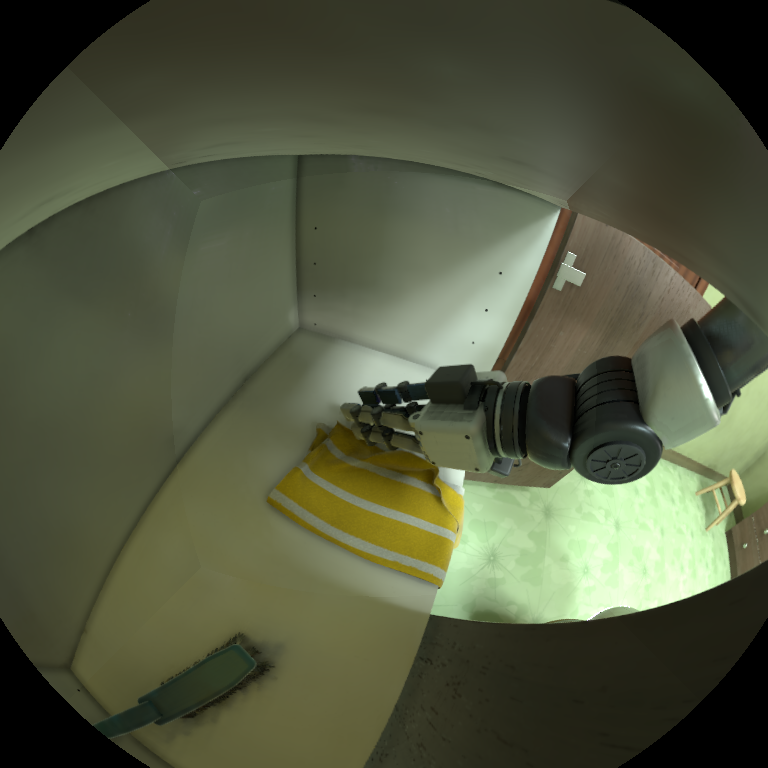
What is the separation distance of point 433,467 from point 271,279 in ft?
1.202

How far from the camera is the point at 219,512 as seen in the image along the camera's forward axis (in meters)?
0.260

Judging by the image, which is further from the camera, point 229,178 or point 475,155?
point 229,178

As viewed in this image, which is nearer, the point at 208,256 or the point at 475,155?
the point at 475,155

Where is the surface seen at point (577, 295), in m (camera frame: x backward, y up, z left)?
(-0.316, 0.131, -0.287)

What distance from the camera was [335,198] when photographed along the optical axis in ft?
1.093

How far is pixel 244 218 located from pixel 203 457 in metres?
0.322

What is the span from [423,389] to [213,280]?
283 mm

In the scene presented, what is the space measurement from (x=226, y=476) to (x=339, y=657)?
0.837 ft

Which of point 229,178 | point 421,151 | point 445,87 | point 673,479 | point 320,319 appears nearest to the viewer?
point 445,87

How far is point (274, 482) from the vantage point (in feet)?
0.996

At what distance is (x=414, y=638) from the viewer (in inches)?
7.65

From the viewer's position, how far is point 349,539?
26.2 cm

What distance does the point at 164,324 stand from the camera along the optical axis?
0.220 metres

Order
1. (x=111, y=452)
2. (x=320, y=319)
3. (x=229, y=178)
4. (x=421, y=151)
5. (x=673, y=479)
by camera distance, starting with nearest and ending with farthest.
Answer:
1. (x=421, y=151)
2. (x=111, y=452)
3. (x=229, y=178)
4. (x=320, y=319)
5. (x=673, y=479)

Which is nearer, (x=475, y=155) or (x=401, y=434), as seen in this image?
(x=475, y=155)

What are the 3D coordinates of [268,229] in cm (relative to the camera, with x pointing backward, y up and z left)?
(-32.4, 22.4, 16.8)

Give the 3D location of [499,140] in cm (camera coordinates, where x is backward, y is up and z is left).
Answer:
(-4.2, 5.9, -2.8)

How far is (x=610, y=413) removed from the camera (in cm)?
12.1

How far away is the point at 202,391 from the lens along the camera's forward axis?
12.36 inches

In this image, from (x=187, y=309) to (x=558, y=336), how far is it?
523 mm

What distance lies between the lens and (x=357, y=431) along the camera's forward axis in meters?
0.315

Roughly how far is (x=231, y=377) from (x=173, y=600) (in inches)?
12.82
